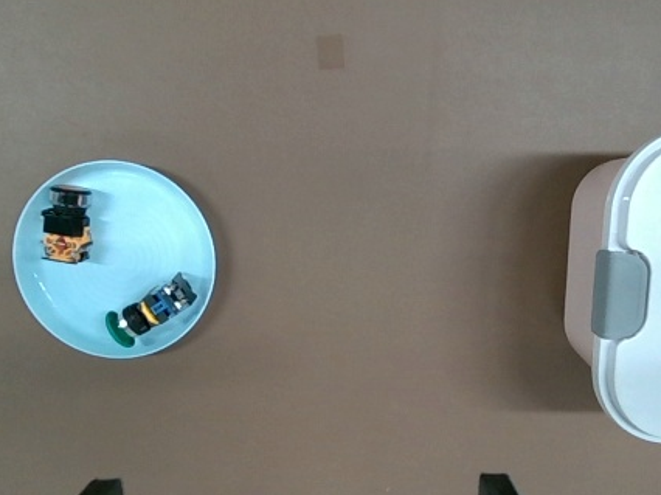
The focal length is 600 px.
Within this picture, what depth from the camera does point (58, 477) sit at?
1.999ft

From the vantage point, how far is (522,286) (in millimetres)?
581

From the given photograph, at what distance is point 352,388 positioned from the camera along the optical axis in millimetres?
597

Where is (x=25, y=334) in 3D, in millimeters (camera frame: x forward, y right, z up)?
(586, -297, -85)

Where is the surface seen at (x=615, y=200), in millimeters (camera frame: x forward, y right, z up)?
(422, 202, 33)

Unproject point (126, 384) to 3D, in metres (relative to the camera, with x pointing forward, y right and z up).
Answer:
(0.595, -0.202, -0.136)

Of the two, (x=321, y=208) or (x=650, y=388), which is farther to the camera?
(x=321, y=208)

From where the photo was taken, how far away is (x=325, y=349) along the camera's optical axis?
0.59m

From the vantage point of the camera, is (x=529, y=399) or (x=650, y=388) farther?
(x=529, y=399)

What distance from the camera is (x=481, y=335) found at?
58.9cm

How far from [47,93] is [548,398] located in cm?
56.2

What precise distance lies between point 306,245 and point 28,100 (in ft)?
0.94

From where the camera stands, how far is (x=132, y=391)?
0.60 meters

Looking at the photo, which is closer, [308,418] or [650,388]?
[650,388]

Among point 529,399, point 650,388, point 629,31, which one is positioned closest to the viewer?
point 650,388

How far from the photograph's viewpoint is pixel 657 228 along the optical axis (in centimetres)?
41.9

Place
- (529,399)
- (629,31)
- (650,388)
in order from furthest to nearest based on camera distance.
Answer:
(529,399)
(629,31)
(650,388)

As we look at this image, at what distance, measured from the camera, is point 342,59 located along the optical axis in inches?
21.56

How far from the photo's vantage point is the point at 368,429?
0.60 meters

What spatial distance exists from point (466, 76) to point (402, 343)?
0.851 ft

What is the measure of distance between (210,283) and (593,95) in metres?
0.40

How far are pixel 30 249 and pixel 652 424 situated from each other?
0.55 metres

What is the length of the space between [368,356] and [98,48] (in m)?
0.38
